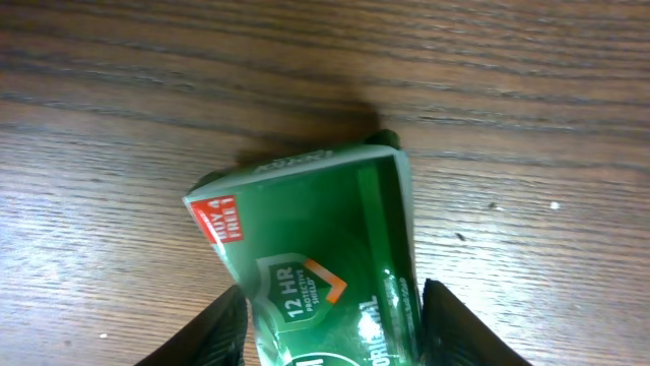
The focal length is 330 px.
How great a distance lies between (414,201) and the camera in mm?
105

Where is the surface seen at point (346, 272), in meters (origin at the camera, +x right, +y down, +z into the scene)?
(0.006, 0.022, 0.079)

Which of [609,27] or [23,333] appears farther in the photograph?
[23,333]

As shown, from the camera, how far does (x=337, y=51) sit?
0.092 meters

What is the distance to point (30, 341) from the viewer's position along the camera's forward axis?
13.4cm

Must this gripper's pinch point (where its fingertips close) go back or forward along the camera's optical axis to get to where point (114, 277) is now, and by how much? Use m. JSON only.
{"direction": "forward", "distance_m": 0.027}

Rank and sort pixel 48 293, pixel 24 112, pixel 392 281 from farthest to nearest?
pixel 48 293 → pixel 24 112 → pixel 392 281

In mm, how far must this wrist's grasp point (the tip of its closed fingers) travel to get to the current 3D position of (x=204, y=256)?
47

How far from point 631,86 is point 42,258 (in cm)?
19.9

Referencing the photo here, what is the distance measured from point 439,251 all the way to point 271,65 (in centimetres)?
8.0

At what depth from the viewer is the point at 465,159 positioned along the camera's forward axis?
0.326 ft

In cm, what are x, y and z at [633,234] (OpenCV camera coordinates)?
(9.9, 1.7, 10.4)

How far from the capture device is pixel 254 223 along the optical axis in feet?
0.257

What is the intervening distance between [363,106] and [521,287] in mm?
83

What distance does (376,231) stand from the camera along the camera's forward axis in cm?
7.7

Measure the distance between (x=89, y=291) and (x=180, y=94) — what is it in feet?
0.282

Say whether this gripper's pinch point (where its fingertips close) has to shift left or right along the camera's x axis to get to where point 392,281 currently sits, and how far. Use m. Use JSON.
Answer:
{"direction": "right", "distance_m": 0.017}

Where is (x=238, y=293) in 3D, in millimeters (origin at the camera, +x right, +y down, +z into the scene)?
(-22, 30, 88)

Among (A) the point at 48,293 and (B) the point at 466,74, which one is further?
(A) the point at 48,293

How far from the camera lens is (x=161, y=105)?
100 mm

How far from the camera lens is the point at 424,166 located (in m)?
0.101

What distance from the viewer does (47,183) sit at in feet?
0.363

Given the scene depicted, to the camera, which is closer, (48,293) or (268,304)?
(268,304)

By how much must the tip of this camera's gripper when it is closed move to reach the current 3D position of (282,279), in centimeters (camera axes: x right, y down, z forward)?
(-0.9, -1.1, -1.4)

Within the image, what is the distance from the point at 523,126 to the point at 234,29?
8.7 centimetres

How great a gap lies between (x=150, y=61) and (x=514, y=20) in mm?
102

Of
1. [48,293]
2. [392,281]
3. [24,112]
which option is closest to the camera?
[392,281]
